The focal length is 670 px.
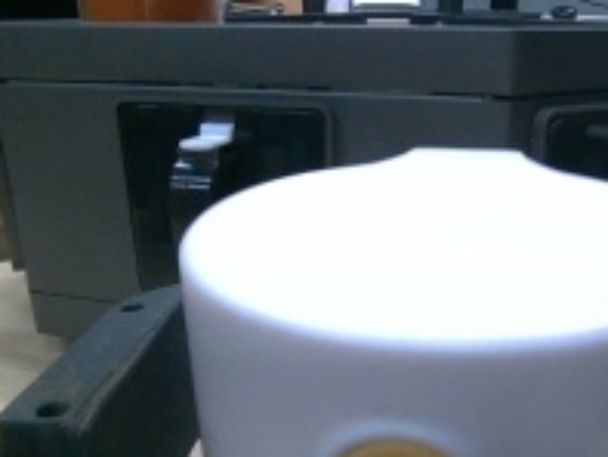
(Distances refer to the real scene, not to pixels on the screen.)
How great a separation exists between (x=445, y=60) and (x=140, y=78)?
0.111 metres

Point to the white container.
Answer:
[452, 424]

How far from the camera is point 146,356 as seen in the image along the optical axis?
0.084 m

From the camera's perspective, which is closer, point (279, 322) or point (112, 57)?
point (279, 322)

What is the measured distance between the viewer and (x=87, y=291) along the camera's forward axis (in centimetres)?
29.5

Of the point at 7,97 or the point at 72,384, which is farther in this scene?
the point at 7,97

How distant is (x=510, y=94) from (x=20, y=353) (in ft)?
0.784

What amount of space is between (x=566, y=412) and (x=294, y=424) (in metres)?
0.026

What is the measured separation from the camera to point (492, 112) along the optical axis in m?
0.203

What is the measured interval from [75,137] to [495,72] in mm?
164

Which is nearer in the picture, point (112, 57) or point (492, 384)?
point (492, 384)

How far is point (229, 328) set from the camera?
0.223ft

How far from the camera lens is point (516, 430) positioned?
59mm

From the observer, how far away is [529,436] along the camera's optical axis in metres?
0.059

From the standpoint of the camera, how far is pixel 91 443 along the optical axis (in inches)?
2.74

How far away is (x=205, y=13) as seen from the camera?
31.2 centimetres

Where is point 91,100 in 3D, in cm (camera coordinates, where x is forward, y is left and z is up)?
(26.7, 7.9, 4.7)

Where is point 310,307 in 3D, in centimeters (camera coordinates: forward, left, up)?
(6.3, -0.1, -0.7)
